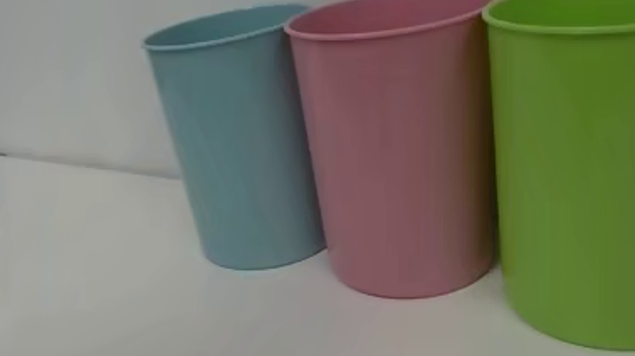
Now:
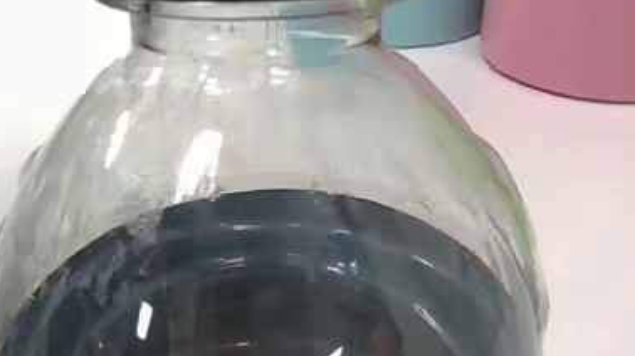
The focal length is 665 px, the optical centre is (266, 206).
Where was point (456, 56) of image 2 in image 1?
[315, 268]
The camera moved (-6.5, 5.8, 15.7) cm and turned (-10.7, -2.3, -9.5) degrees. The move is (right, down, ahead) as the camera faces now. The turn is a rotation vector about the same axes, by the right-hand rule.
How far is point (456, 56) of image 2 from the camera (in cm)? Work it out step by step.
Match in image 1: (315, 268)
Lens distortion: small
Corrected for the turn = (315, 268) rotated by (10.7, 2.3, 9.5) degrees = (341, 154)
Disparity in x = 341 - 456 = -115 px
Pixels from centre = 341 - 266 = 75 px
Depth = (focal length * move right - pixels from centre * move ahead) / disparity = (665 * (-6.5) - 75 * 15.7) / (-115) = (-4322.5 - 1177.5) / (-115) = -5500 / (-115) = 47.8 cm
